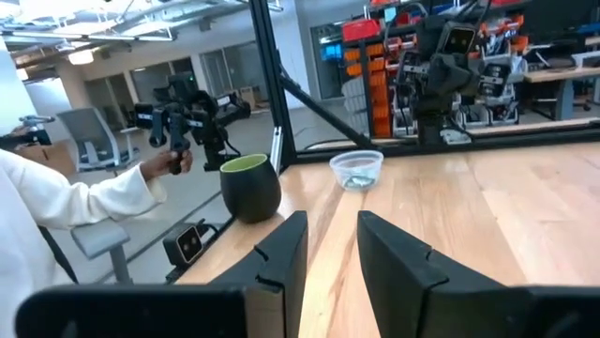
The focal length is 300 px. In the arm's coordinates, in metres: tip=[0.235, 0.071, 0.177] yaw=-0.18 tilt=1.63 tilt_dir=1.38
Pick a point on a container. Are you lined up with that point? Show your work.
Container: pixel (248, 187)
Spot straight below the gripper: below the picture
Error right in the picture ~ -0.115 m
Error up in the picture ~ 0.364 m
Picture right, in the arm's axes = (cos(yaw), sin(yaw)) = (cos(-0.18), sin(-0.18)) = (0.984, -0.179)
Picture up, in the arm's axes = (-sin(yaw), cos(yaw)) = (0.179, 0.984)
Move = error right * picture right + error up * picture up = -0.115 * (0.984, -0.179) + 0.364 * (0.179, 0.984) = (-0.048, 0.379) m
New position = tip + move = (0.235, 0.071) + (-0.048, 0.379) = (0.187, 0.450) m
Distance to move = sqrt((-0.048)**2 + 0.379**2) = 0.382 m
Lined up (within 0.02 m)? 0.382 >= 0.02, so no
